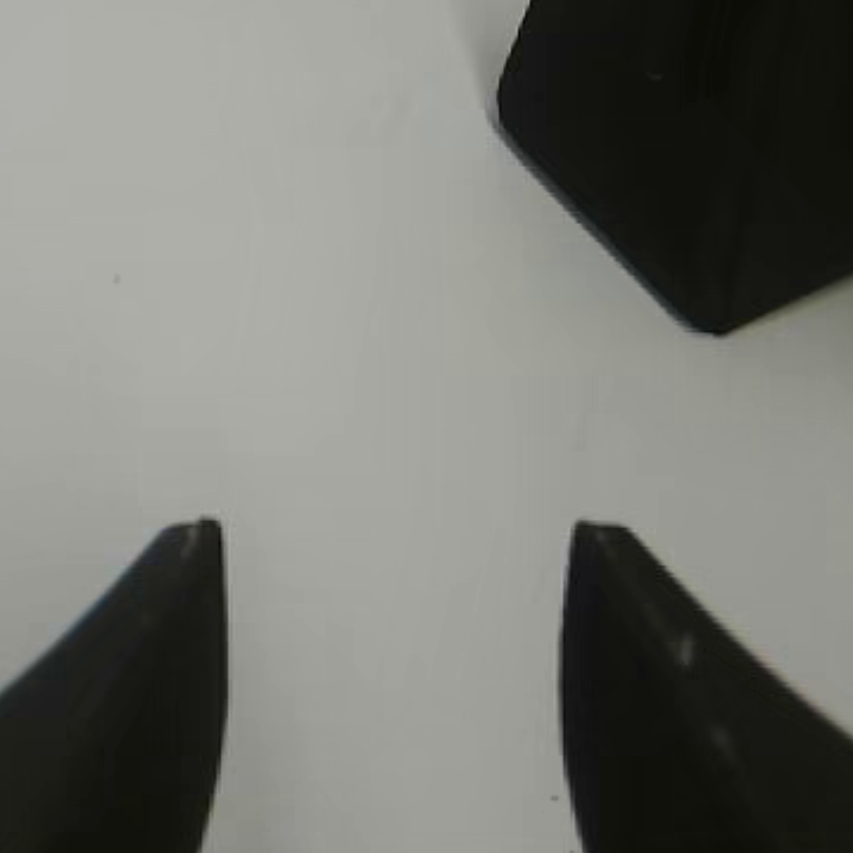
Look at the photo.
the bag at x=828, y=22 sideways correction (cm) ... right by 14.2
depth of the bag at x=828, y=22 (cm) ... 37.8
